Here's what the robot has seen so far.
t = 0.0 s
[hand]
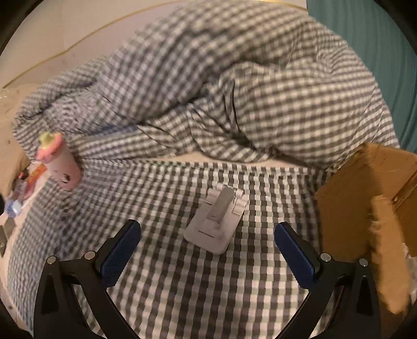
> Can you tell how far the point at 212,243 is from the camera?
20.5 centimetres
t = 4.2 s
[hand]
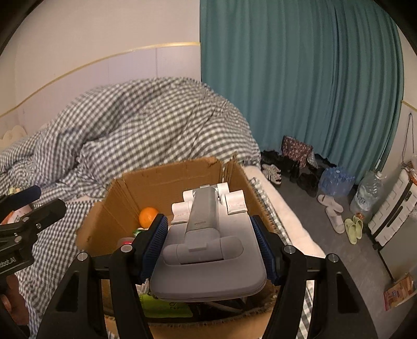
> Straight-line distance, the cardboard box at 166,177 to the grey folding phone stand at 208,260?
26.6 centimetres
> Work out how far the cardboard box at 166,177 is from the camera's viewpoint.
32.6 centimetres
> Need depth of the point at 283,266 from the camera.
6.4 centimetres
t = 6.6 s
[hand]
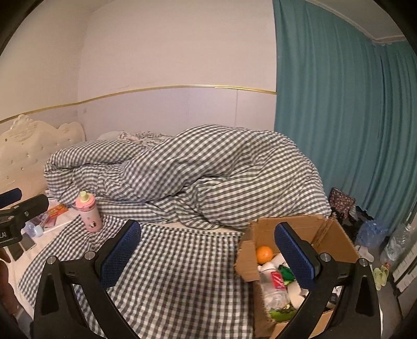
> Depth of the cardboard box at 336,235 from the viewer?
31.2 centimetres
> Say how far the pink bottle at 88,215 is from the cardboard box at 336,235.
79.6 centimetres
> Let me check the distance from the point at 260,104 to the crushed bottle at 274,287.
126.2 centimetres
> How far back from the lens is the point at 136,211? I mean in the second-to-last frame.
34.7 centimetres
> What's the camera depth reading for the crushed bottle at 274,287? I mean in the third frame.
23.8 centimetres
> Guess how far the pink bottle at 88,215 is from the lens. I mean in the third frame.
45.4 centimetres
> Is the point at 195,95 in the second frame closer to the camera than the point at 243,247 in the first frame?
No
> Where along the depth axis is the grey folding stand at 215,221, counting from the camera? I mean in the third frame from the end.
21.8 centimetres
